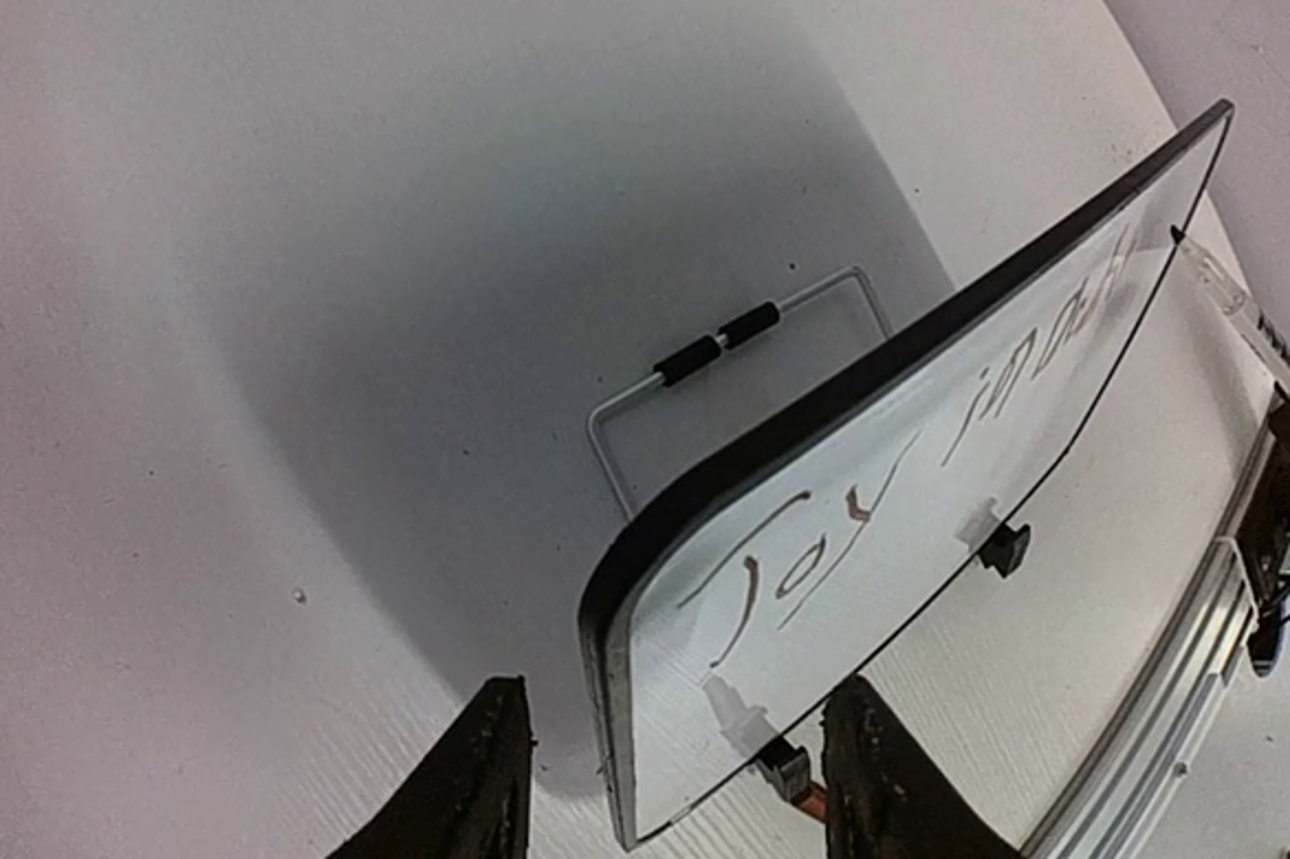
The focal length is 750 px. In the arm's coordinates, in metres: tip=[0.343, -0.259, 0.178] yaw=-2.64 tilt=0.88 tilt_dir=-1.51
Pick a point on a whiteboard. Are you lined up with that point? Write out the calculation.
Whiteboard: pixel (800, 547)
Spot straight below the gripper: (635, 686)
Gap right in the image ≈ 0.026 m
Gap up in the image ≈ 0.022 m
Image right, in the arm's axes = (cos(yaw), sin(yaw)) = (cos(-2.64), sin(-2.64)) = (-0.877, -0.481)
Image up, in the arm's axes = (-sin(yaw), cos(yaw)) = (0.481, -0.877)
Move = gap right * image right + gap up * image up = 0.026 * (-0.877, -0.481) + 0.022 * (0.481, -0.877) = (-0.012, -0.032) m
New position = tip + move = (0.343, -0.259) + (-0.012, -0.032) = (0.331, -0.291) m
Length of the move = sqrt((-0.012)^2 + (-0.032)^2) = 0.034 m
Lined up (within 0.02 m)? 0.034 >= 0.02, so no
